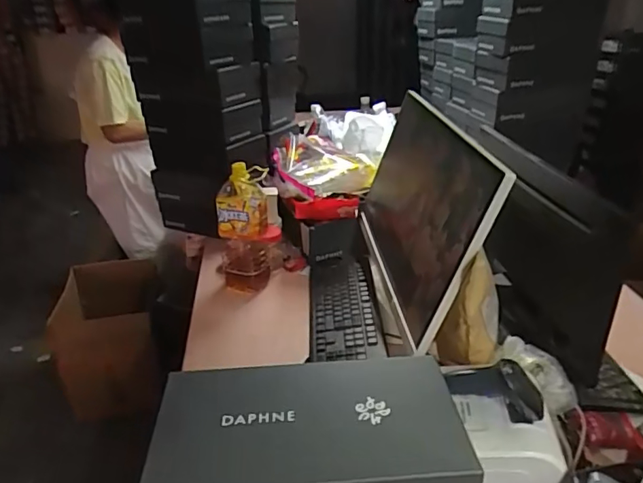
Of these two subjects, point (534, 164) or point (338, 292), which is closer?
point (534, 164)

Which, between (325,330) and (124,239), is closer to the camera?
(325,330)

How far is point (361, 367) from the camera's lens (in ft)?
1.842

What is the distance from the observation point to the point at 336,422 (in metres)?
0.505

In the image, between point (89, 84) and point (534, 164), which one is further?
point (89, 84)

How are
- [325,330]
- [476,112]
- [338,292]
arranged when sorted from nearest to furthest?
[325,330], [338,292], [476,112]

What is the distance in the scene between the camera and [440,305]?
2.694 feet

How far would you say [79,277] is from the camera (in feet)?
5.769

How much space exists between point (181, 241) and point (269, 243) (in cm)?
83.6

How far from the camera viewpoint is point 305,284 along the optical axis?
126.3 centimetres

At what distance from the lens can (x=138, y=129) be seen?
71.03 inches

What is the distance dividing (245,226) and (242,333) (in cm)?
25.0

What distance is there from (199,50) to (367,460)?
92.0 centimetres

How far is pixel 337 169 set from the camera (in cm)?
137.8

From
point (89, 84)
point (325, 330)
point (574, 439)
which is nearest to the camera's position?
point (574, 439)

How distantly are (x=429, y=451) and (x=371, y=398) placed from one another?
0.262ft

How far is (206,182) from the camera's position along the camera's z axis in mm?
1333

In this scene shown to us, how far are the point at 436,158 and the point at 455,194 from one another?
12.9 cm

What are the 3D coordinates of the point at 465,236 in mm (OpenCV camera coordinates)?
(217, -8, 781)

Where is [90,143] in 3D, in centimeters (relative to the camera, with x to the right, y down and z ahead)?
(-84.1, -35.8, 189.5)

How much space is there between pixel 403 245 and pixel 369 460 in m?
0.620

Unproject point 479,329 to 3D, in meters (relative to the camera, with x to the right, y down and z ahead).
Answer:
(0.268, 0.149, 0.880)

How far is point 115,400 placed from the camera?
1.734m
